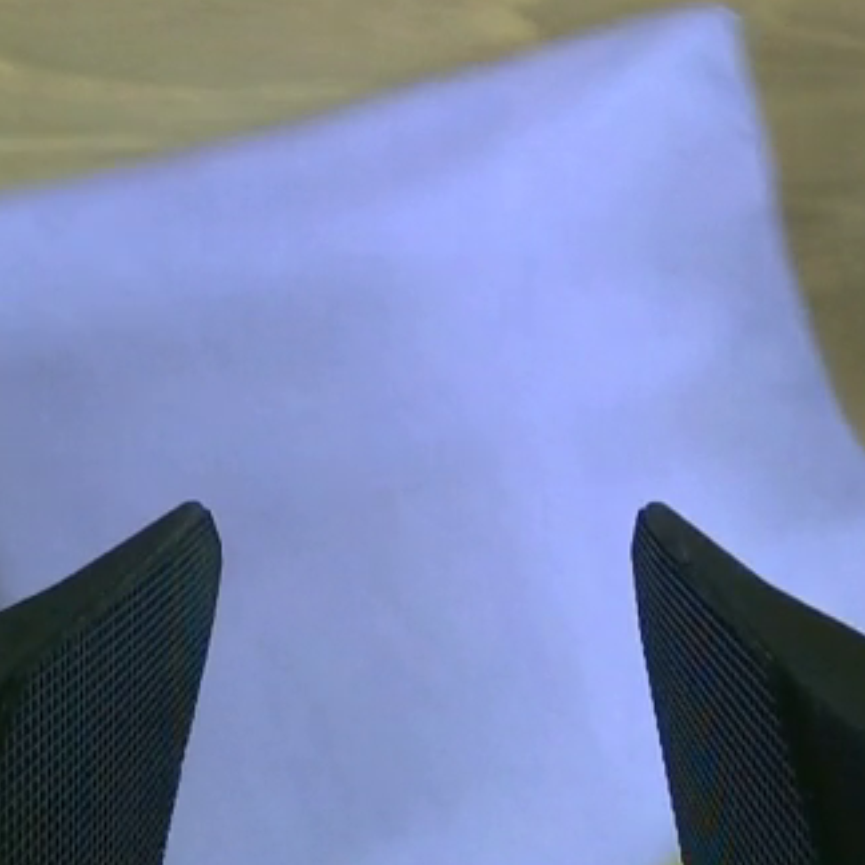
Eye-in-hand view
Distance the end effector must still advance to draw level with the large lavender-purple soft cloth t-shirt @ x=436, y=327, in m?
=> 0.111 meters
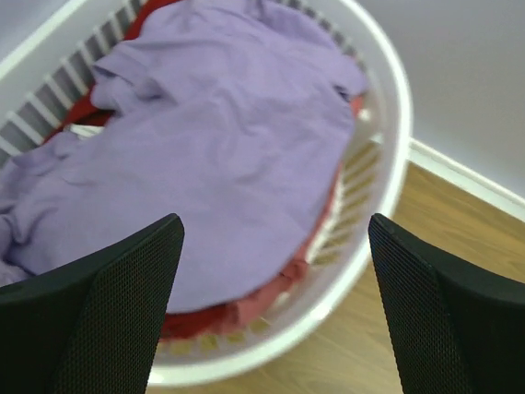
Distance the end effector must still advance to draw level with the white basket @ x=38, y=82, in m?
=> 0.180 meters
